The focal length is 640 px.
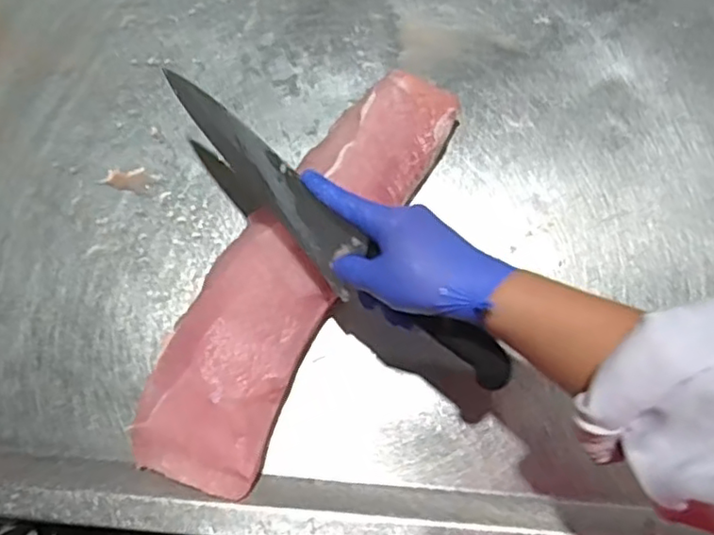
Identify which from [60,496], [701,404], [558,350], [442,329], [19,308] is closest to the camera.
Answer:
[701,404]

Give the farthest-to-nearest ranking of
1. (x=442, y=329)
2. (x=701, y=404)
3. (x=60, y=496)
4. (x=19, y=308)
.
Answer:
(x=19, y=308)
(x=60, y=496)
(x=442, y=329)
(x=701, y=404)

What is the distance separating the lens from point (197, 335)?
0.53 metres

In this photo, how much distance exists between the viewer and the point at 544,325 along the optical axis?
39.4 centimetres

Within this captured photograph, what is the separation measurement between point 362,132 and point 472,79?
13.9cm

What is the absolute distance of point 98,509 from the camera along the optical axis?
0.51 m

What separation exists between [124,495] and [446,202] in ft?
1.24

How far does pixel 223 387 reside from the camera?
0.51 metres

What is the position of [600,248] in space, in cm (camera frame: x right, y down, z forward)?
(22.4, -1.7, 59.1)

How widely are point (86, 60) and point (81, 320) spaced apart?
264 millimetres

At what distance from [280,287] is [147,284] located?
5.33 inches

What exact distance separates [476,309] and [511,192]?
0.725 feet

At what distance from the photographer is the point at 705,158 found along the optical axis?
24.17 inches

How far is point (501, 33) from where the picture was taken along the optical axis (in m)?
0.64

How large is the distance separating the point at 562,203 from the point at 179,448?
40.1 cm

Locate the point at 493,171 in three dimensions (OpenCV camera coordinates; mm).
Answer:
(130, -91, 608)

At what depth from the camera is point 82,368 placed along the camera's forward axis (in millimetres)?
567

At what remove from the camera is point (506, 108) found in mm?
624

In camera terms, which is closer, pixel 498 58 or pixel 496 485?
pixel 496 485

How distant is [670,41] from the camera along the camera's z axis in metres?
0.63

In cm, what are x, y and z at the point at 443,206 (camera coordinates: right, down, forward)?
(8.2, -5.8, 60.8)

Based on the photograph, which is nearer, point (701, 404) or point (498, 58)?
point (701, 404)
